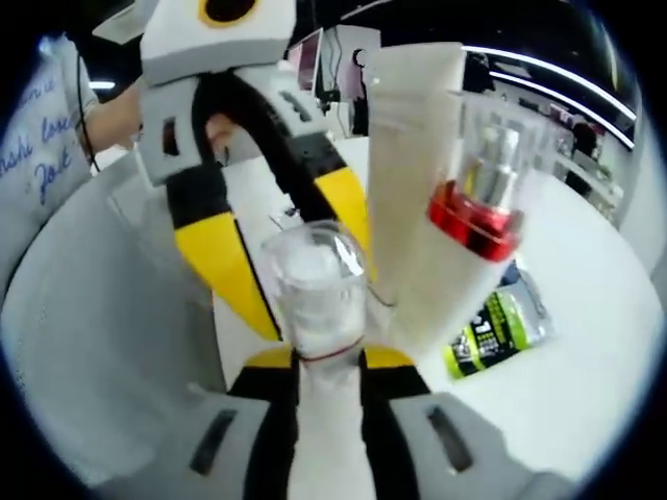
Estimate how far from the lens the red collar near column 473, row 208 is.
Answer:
5.8 cm
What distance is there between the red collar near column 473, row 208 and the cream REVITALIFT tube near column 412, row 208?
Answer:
3.6 cm
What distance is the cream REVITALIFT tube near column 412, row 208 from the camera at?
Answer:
9.3 cm
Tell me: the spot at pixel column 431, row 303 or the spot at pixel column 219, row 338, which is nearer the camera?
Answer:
the spot at pixel column 431, row 303
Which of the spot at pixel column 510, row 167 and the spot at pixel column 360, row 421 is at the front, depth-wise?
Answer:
the spot at pixel column 510, row 167
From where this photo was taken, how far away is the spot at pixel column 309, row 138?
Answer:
8.4 cm
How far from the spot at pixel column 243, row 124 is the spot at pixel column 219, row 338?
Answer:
16.5 cm
